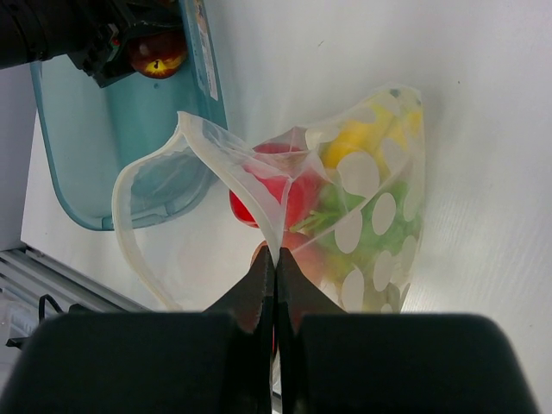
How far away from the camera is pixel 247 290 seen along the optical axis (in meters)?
0.09

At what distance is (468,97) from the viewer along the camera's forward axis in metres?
0.32

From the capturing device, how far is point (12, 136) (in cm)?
57.9

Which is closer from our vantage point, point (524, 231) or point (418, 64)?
point (524, 231)

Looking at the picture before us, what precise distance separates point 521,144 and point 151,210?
0.37m

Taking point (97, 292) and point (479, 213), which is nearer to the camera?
point (479, 213)

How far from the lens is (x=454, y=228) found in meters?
0.33

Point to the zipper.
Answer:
(226, 164)

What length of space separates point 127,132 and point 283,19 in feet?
0.87

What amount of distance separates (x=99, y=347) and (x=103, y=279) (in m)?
0.57

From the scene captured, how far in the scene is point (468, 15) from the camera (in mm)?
314

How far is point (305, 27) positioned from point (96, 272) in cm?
46.8

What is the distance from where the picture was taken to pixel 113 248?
51.4cm

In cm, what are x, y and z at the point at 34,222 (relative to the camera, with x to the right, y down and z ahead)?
(-43.0, 2.2, 58.7)

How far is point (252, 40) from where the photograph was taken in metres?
0.40

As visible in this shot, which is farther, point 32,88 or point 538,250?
point 32,88

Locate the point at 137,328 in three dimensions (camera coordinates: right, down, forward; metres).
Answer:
(-0.014, 0.011, 0.033)

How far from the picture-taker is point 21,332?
24.20 inches
